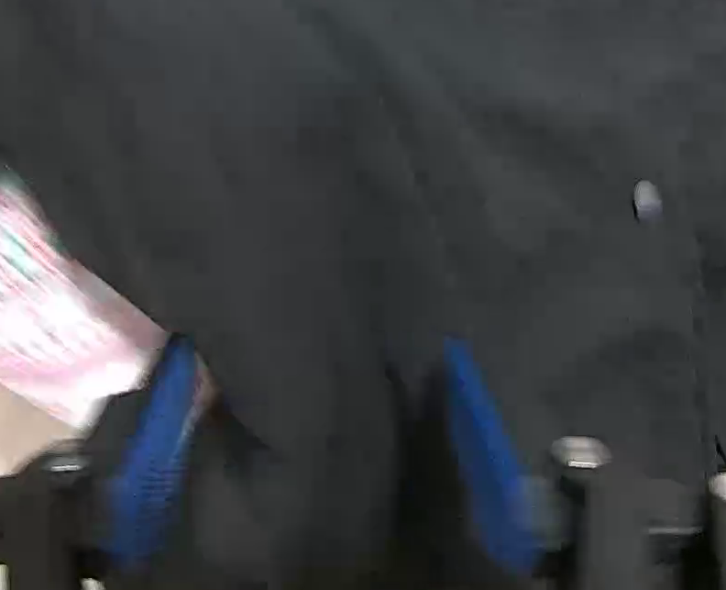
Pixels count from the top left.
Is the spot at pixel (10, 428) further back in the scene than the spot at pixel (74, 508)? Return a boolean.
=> True
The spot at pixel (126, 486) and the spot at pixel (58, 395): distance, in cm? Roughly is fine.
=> approx 18 cm
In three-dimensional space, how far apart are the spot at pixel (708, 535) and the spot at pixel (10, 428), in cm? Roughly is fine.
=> Close to 26 cm.
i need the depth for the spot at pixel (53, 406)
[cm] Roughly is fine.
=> It's 22 cm away.
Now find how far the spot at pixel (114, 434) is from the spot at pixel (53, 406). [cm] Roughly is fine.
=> About 17 cm, straight-line.
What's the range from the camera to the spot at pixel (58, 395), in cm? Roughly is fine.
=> Somewhere near 22 cm.
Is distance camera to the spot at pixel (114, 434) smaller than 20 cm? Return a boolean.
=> True
